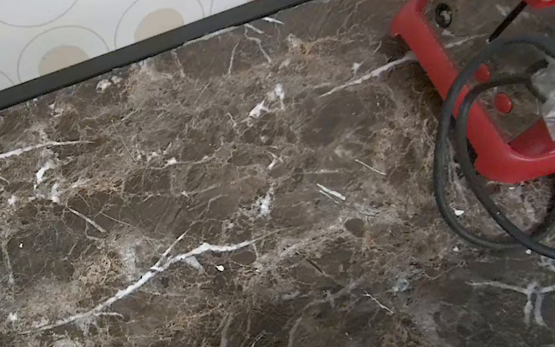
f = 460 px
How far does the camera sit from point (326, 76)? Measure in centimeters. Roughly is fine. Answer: roughly 49 cm
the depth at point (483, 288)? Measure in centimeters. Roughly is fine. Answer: roughly 43 cm
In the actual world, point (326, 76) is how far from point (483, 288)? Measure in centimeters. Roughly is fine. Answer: roughly 22 cm
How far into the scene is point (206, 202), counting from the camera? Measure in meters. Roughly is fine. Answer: roughly 0.42 m
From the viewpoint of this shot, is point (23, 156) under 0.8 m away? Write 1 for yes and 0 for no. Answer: 1
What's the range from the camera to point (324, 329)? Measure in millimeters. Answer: roughly 395 mm
